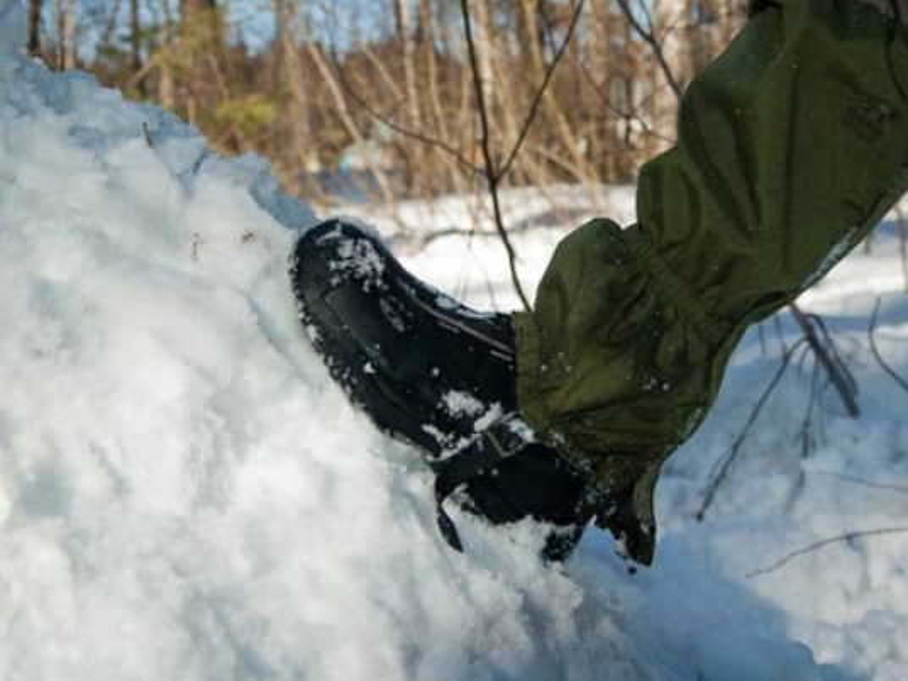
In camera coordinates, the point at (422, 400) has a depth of 126 centimetres.
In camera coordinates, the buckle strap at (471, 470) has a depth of 126 centimetres.
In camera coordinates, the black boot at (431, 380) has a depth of 126 centimetres.
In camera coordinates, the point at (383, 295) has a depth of 127 centimetres.
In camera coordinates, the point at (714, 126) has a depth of 125 centimetres.
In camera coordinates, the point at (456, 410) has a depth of 125 centimetres.
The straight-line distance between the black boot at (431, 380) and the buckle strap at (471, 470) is 7 centimetres.
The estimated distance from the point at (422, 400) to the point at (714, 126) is 28 centimetres.
